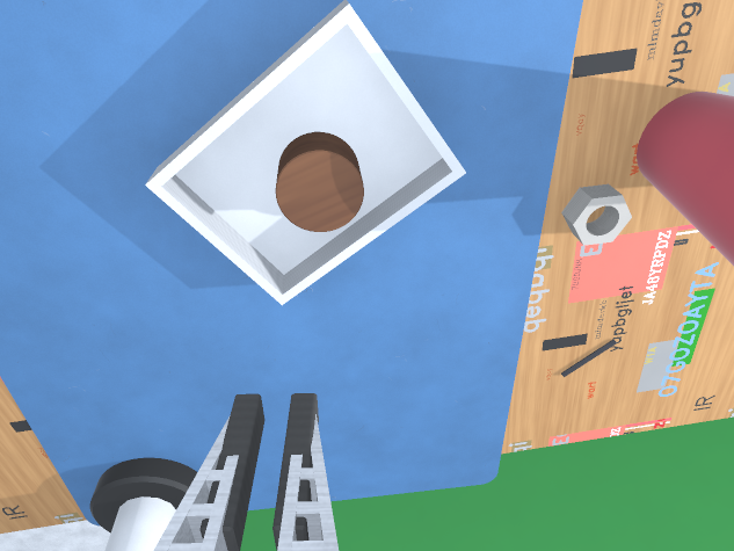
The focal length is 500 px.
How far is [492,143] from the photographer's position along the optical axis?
0.944ft

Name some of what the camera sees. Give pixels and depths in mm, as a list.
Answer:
- nut (604, 222): 317 mm
- tray (293, 109): 264 mm
- cylinder (319, 182): 255 mm

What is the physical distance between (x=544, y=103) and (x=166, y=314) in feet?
0.871

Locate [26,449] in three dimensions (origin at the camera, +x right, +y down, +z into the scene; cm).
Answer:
(-26.2, 13.4, 38.6)

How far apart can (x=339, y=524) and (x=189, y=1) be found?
60.2cm

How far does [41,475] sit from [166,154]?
0.302m

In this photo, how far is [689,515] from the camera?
597 mm

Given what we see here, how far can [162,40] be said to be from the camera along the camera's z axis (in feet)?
0.796

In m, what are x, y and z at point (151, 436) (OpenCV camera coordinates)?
(-0.168, 0.126, 0.391)

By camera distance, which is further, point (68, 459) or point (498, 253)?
point (68, 459)

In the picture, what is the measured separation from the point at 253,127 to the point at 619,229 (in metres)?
0.226

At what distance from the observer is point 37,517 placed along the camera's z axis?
0.433 meters

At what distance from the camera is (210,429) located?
1.291 ft

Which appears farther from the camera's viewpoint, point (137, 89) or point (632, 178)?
point (632, 178)

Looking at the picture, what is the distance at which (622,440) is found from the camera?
69.2cm

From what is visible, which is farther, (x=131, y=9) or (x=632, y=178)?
(x=632, y=178)

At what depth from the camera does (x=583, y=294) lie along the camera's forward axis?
357mm

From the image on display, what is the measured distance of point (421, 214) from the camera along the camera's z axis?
1.011ft
